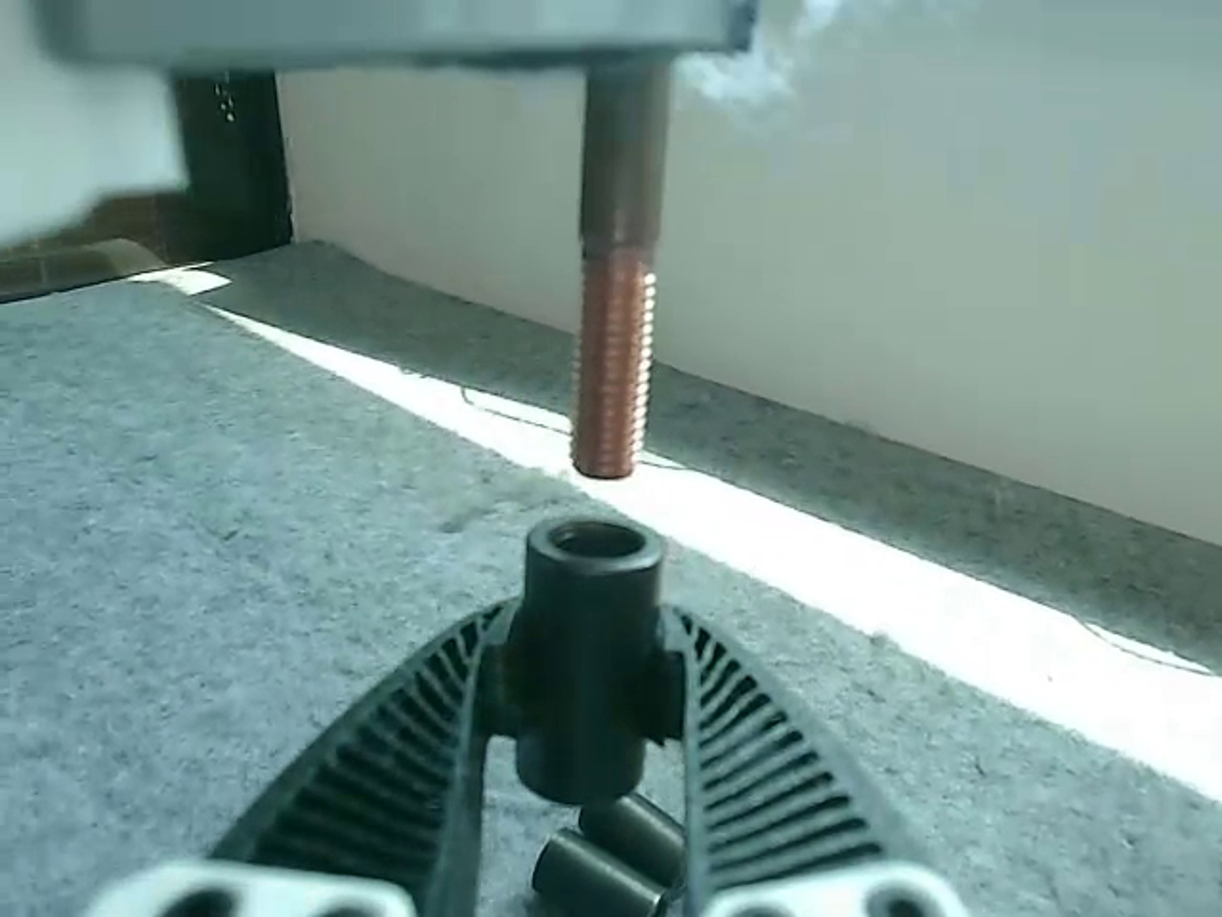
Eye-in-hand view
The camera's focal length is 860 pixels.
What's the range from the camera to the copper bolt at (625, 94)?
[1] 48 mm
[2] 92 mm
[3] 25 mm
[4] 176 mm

[2]

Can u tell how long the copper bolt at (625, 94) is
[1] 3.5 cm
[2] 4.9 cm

[2]

